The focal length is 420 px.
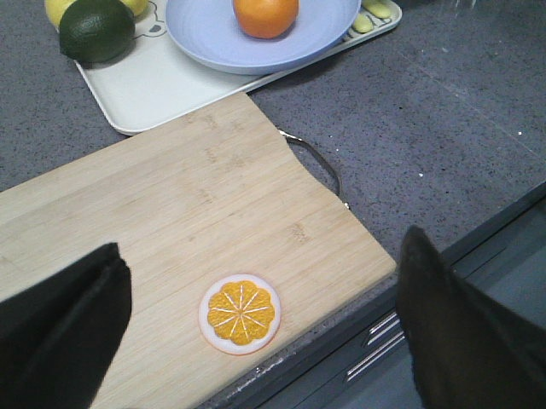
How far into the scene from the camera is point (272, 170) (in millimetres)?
376

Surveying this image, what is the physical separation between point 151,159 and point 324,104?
188 mm

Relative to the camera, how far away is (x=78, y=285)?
0.08 m

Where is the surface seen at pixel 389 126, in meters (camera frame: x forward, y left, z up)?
(0.425, -0.117, 0.060)

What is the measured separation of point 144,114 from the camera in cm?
43.8

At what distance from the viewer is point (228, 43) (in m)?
0.51

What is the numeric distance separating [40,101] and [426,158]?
0.41 meters

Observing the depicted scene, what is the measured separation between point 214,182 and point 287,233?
82mm

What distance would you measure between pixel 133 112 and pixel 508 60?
0.42m

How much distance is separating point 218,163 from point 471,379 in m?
0.32

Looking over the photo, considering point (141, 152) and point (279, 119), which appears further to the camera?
point (279, 119)

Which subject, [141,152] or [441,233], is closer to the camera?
[441,233]

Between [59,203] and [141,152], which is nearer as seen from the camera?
[59,203]

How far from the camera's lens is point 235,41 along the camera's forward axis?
51.1 cm

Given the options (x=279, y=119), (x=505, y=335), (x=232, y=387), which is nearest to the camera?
(x=505, y=335)

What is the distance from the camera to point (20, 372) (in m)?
0.07

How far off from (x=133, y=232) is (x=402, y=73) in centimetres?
33.3

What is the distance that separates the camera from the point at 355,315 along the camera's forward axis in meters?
0.32

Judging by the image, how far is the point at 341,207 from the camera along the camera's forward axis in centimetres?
35.1

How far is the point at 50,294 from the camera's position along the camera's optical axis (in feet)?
0.25

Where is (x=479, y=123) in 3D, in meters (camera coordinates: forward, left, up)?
(0.425, -0.208, 0.063)

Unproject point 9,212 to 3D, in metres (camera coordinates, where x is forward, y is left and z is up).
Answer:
(0.353, 0.221, -0.023)

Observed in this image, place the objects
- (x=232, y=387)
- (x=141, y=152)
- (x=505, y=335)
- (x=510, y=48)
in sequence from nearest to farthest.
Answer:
(x=505, y=335)
(x=232, y=387)
(x=141, y=152)
(x=510, y=48)
